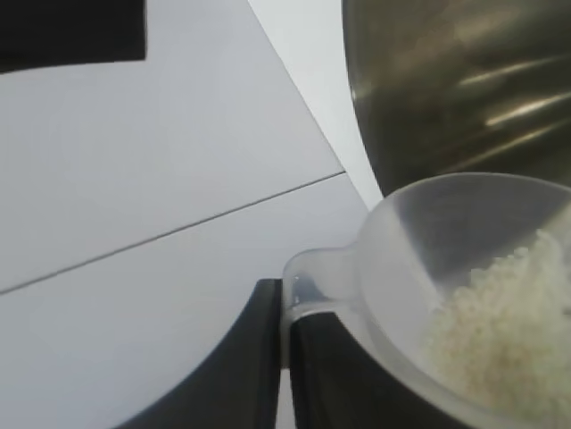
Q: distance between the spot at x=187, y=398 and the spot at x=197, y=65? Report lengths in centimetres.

50.0 cm.

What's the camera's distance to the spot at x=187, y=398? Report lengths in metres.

0.069 m.

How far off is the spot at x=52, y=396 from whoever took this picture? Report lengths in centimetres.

35.0 cm.

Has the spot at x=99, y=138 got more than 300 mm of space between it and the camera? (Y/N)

Y.

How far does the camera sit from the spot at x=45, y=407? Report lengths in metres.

0.347 m.

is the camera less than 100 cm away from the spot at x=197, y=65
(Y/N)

Y.

